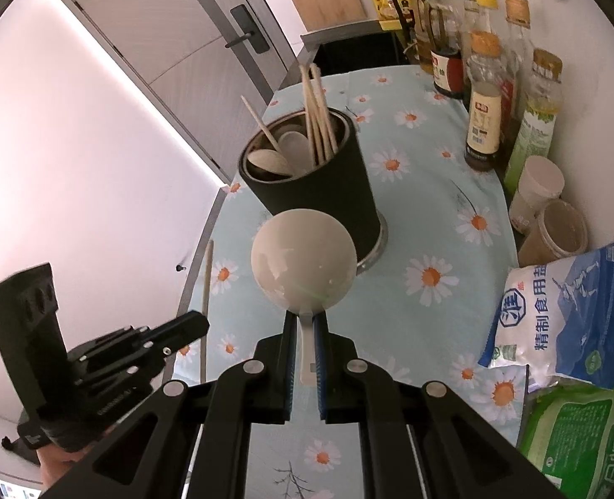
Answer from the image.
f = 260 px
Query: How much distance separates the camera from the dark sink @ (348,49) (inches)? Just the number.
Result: 31.1
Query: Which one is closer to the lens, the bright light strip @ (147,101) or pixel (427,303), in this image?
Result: pixel (427,303)
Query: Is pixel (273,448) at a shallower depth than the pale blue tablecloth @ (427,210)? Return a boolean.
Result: true
